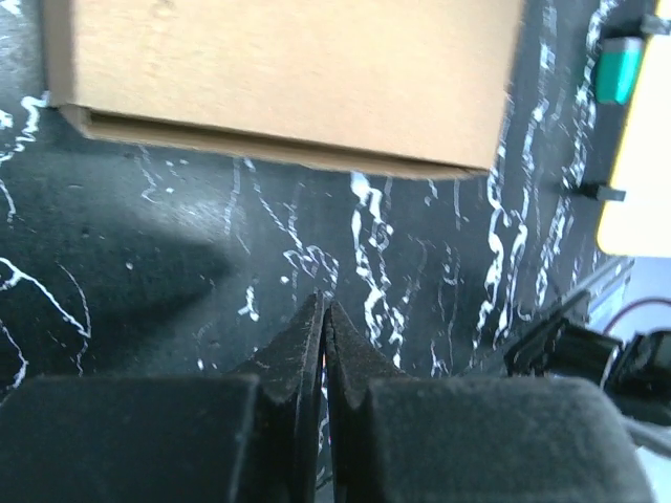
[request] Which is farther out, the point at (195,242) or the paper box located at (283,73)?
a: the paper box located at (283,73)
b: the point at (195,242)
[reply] b
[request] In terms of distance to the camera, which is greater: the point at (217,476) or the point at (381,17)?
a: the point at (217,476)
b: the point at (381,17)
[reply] b
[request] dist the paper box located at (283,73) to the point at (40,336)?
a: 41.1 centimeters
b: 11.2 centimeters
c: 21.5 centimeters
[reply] b
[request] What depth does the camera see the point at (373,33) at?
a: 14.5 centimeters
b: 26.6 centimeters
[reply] a
